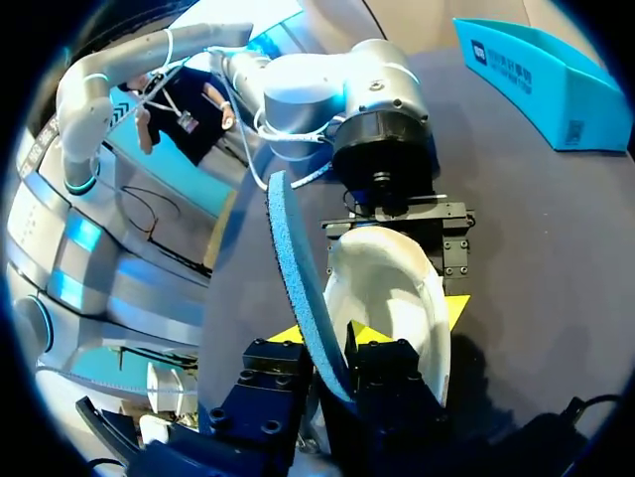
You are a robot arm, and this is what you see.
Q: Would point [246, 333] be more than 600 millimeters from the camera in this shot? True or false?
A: False.
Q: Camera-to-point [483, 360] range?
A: That's 127 millimeters.
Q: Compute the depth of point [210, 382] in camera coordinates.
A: The depth is 264 millimeters.
